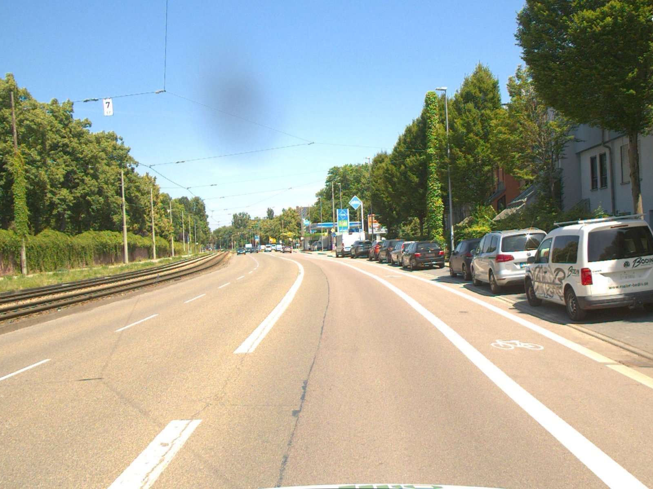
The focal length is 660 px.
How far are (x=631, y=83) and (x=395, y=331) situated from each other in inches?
491

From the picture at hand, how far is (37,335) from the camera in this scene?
14294mm

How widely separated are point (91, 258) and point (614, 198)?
4940cm

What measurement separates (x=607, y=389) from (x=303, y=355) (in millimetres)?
4004

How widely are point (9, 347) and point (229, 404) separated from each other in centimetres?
797

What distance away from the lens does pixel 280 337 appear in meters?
10.8

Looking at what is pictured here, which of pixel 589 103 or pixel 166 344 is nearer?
pixel 166 344

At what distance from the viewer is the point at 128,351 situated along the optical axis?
34.8 ft

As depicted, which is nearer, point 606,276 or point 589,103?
point 606,276

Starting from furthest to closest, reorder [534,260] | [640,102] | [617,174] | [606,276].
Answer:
[617,174]
[640,102]
[534,260]
[606,276]

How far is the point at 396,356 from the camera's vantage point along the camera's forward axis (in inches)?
354

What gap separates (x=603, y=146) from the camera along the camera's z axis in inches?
1152

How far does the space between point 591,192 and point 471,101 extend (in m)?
11.0

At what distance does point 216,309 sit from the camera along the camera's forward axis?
16.7 metres

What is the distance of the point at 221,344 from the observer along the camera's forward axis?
34.6ft

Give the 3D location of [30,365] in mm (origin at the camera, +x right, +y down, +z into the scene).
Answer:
(-4495, 1758, 10248)

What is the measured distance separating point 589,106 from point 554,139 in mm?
7077

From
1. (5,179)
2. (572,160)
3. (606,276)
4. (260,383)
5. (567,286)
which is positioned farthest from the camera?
(5,179)

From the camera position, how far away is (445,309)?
15.0 m

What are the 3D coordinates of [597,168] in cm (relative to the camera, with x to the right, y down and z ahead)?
(1254, -334, 2992)

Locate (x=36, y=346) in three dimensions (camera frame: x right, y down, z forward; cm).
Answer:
(-540, 181, 1256)

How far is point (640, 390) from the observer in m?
7.02

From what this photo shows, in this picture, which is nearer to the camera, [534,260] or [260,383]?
[260,383]
